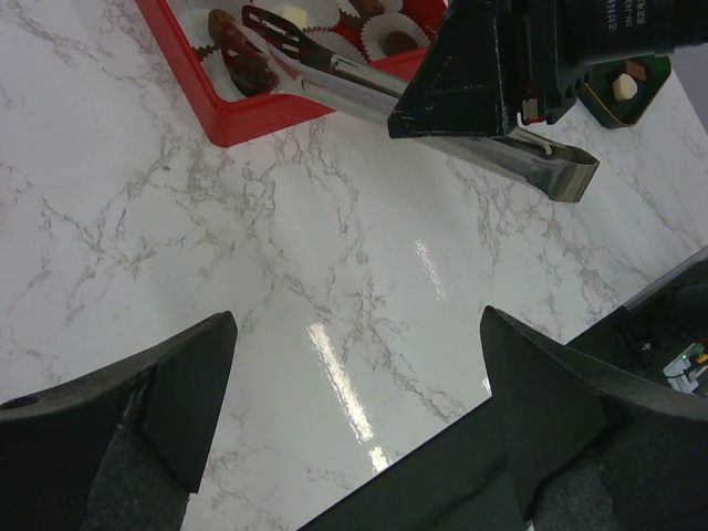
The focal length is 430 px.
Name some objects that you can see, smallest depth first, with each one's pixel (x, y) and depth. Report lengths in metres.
1. red box: [225, 123], 0.327 m
2. white paper cup: [212, 64], 0.352 m
3. brown chocolate: [217, 18], 0.369 m
4. white paper cup: [334, 42], 0.397 m
5. white paper cup: [378, 28], 0.424 m
6. brown chocolate: [395, 42], 0.435 m
7. white chocolate: [625, 87], 0.545 m

